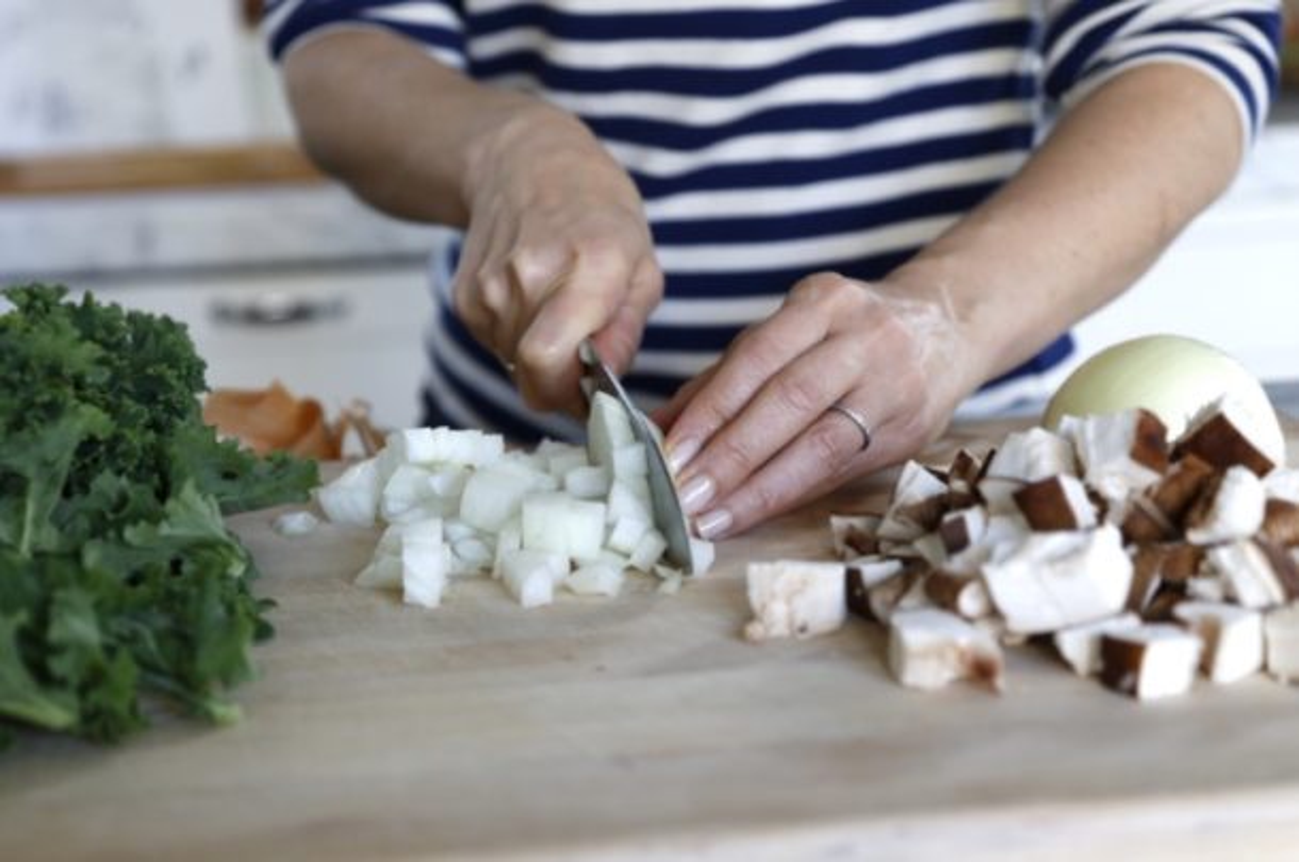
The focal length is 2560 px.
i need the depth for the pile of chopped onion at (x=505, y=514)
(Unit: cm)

114.5 centimeters

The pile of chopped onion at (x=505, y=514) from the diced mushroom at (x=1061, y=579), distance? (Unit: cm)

27.2 centimeters

